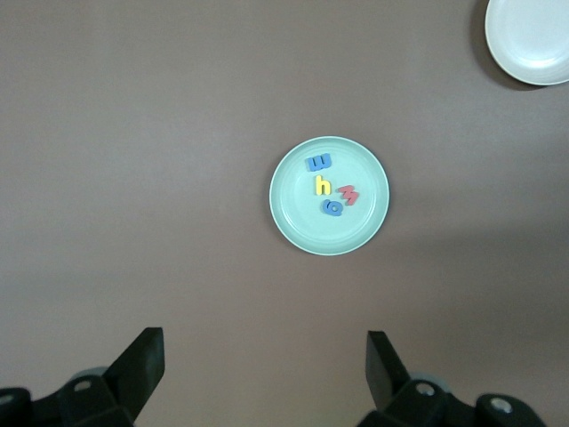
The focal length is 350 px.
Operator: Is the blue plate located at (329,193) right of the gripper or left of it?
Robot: Measured against the claw, the blue plate lies right.
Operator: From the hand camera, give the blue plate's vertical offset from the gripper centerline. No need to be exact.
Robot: The vertical component of the blue plate's offset from the gripper axis, in the wrist image, is 7 centimetres up.
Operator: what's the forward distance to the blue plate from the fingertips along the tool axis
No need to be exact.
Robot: Projected onto the approach axis, the distance from the fingertips to the blue plate comes to 44 centimetres.
